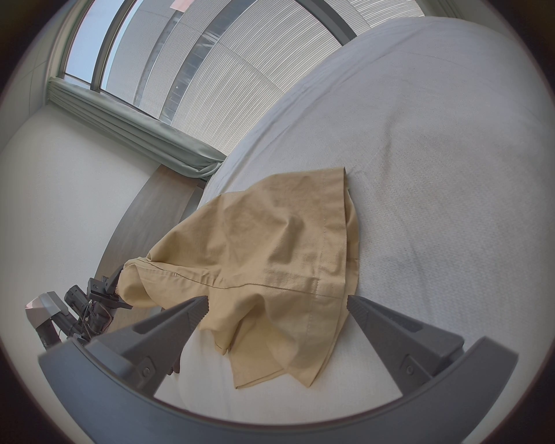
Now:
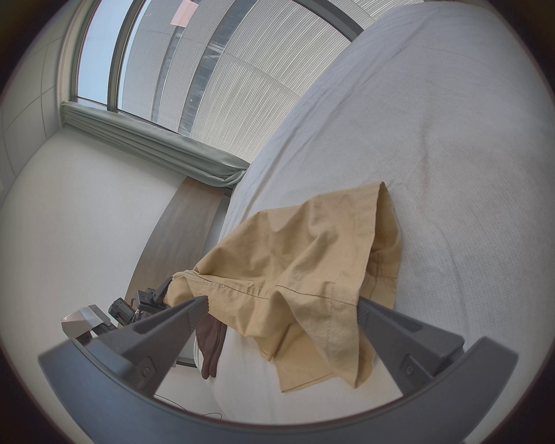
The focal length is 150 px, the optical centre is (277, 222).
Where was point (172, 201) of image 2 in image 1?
[143, 189]
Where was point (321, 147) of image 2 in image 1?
[291, 139]
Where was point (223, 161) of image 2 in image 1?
[199, 151]
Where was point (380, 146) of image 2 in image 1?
[345, 137]
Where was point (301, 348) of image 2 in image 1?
[253, 341]
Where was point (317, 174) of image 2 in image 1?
[283, 164]
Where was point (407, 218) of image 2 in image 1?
[363, 205]
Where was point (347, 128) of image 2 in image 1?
[317, 121]
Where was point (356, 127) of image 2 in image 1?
[326, 120]
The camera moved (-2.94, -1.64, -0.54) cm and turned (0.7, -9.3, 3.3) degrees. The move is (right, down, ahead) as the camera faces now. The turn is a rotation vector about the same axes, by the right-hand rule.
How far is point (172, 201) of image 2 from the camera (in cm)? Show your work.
Match in image 1: (143, 189)
Lens distortion: too large to triangulate
Depth ≈ 106.5 cm
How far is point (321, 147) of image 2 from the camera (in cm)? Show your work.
Match in image 1: (291, 139)
Lens distortion: too large to triangulate
Depth ≈ 32.0 cm
